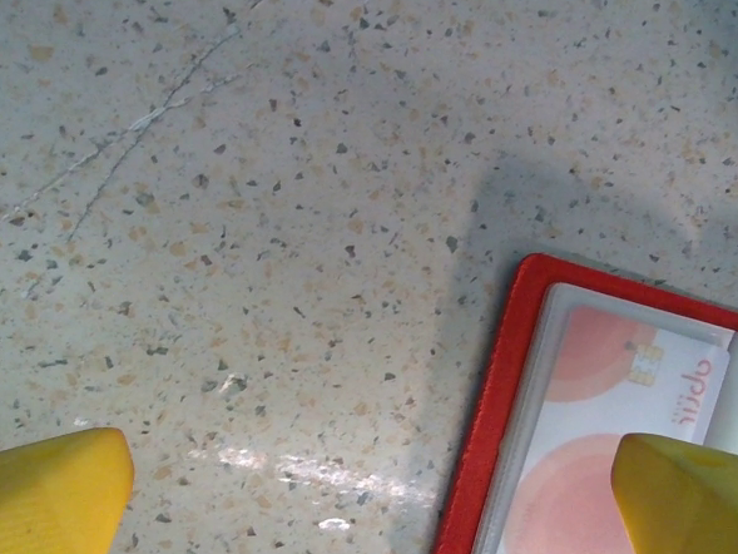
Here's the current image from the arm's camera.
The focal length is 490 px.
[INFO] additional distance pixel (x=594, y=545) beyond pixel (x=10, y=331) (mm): 32
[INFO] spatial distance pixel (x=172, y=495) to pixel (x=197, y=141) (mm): 91
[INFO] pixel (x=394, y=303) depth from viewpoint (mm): 132
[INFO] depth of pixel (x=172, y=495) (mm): 125
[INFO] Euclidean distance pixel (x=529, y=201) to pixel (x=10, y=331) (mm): 137
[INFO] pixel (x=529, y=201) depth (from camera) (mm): 137
